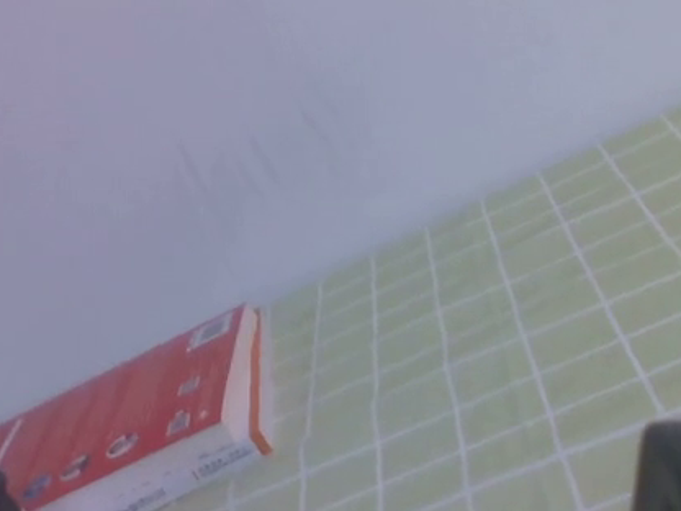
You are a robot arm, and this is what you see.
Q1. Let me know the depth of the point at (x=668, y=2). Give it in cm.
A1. 72.6cm.

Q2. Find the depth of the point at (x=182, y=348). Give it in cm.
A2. 74.5cm.

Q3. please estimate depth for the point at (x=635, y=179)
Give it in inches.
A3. 26.6in.

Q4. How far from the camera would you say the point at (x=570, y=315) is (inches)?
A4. 22.2in.

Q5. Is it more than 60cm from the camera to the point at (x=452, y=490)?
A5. No.

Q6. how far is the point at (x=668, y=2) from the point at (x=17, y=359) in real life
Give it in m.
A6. 0.598m.

